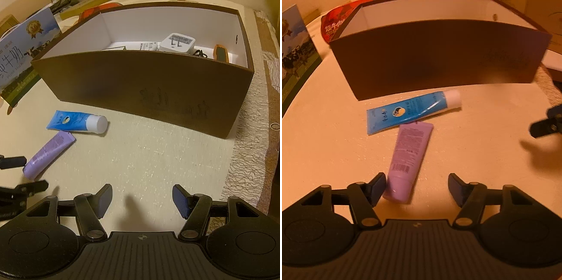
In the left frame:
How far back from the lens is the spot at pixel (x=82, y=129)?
240 millimetres

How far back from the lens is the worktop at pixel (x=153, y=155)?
214 millimetres

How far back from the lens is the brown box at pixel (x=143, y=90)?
192 millimetres

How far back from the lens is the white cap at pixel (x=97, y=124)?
228 millimetres

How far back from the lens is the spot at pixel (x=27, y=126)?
316 millimetres

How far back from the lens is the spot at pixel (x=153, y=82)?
171 millimetres

